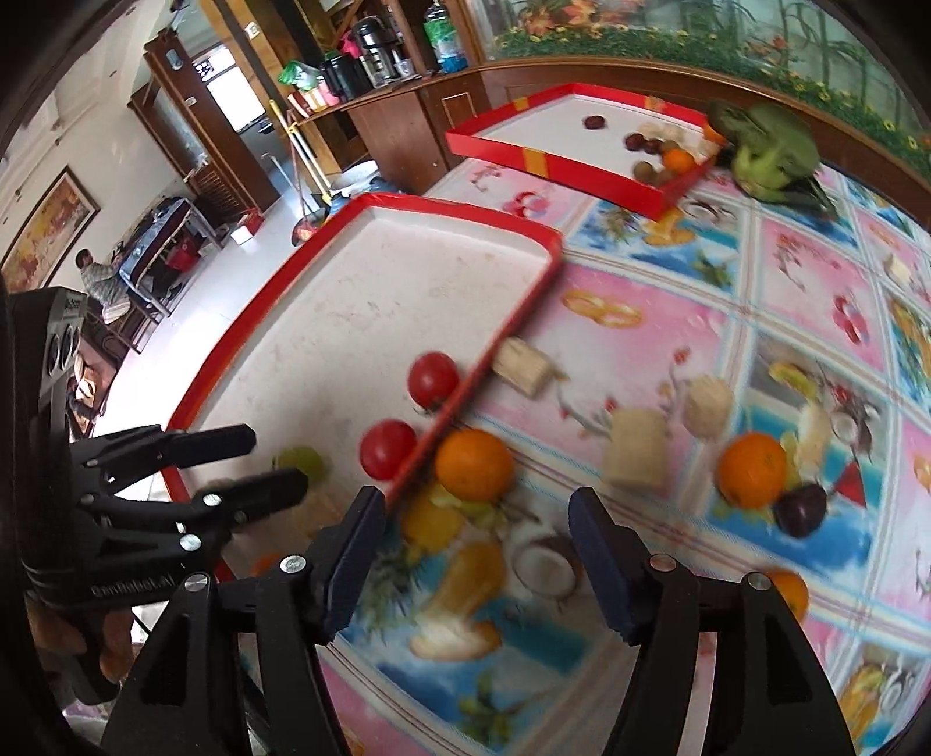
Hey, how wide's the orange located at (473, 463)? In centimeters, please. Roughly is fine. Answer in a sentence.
To grasp the orange located at (473, 463), the gripper must open about 4 centimeters.
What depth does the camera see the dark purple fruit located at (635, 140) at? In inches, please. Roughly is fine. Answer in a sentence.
The depth of the dark purple fruit located at (635, 140) is 11 inches.
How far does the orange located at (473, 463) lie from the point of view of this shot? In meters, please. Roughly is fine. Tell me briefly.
The orange located at (473, 463) sits 0.15 meters from the camera.
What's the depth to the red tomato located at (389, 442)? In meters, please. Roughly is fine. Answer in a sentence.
The depth of the red tomato located at (389, 442) is 0.17 meters.
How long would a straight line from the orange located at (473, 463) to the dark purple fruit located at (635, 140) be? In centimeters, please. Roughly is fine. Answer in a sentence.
The real-world distance between the orange located at (473, 463) and the dark purple fruit located at (635, 140) is approximately 35 centimeters.
